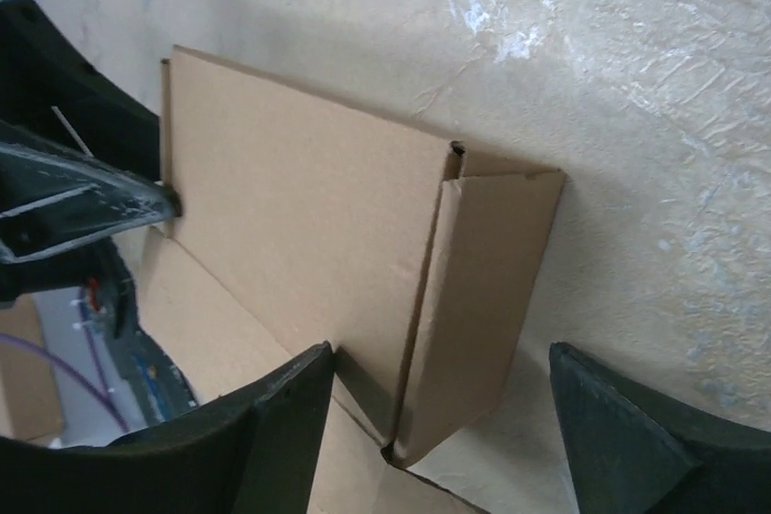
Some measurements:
aim check on the box at (356, 239), tolerance 0.7in No.
How far forward, along the gripper's axis, is the box at (356, 239) from the tips of the jaws, in inches? Answer in a sentence. Measured along the approach axis, the fingertips are short of the box at (356, 239) by 0.6in.
